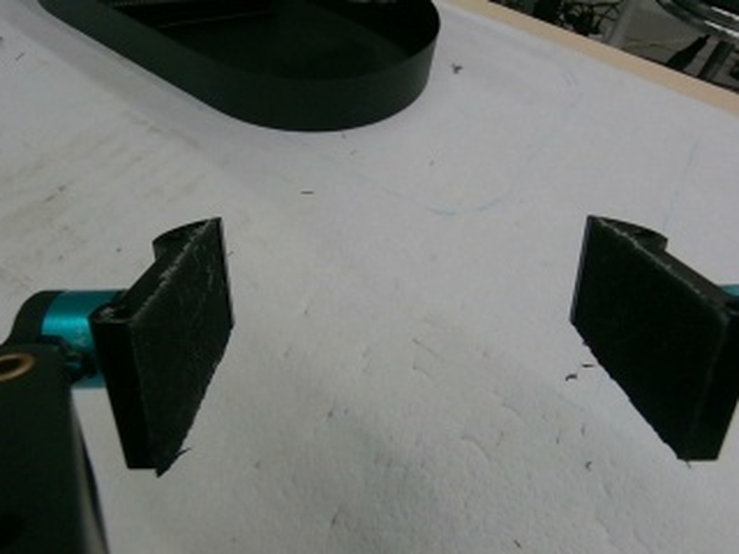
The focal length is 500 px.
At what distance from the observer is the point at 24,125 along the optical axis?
9.62 inches

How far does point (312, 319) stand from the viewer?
19.0 cm

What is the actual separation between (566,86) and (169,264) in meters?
0.30

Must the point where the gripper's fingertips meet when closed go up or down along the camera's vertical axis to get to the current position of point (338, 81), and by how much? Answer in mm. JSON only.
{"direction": "up", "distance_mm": 100}

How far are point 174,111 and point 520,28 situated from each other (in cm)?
25.0

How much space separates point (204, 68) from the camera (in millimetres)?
249

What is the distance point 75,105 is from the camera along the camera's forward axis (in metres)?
0.26

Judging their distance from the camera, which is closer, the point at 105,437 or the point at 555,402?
the point at 105,437

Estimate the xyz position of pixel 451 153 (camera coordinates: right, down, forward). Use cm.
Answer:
(4.2, -6.4, 26.1)

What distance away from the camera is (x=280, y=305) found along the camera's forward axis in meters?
0.19

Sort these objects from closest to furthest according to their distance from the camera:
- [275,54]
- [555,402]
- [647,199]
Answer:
[555,402] < [647,199] < [275,54]

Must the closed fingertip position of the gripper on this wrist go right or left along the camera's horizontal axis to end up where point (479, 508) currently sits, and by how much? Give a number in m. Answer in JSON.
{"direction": "right", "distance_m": 0.026}

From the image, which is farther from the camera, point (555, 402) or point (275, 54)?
point (275, 54)

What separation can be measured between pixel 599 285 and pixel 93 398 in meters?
0.15

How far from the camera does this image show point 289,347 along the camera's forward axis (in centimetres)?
18.2

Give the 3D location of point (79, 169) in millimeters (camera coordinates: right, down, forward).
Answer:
(-134, -50, 229)

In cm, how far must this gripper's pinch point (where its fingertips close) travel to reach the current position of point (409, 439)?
7.1

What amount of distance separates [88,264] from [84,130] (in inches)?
3.54

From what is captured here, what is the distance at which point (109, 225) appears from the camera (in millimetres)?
210

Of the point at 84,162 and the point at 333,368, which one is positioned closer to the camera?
the point at 333,368

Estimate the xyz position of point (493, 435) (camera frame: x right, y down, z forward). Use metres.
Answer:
(0.041, 0.053, 0.169)

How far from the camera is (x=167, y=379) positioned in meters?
0.08

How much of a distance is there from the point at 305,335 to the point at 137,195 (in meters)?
0.11

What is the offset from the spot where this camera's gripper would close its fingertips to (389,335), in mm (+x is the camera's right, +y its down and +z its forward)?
(0, 16, 77)

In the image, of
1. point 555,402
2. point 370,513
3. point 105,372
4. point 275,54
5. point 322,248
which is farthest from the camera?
point 275,54

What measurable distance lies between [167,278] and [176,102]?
217 mm

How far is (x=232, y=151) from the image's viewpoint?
247 millimetres
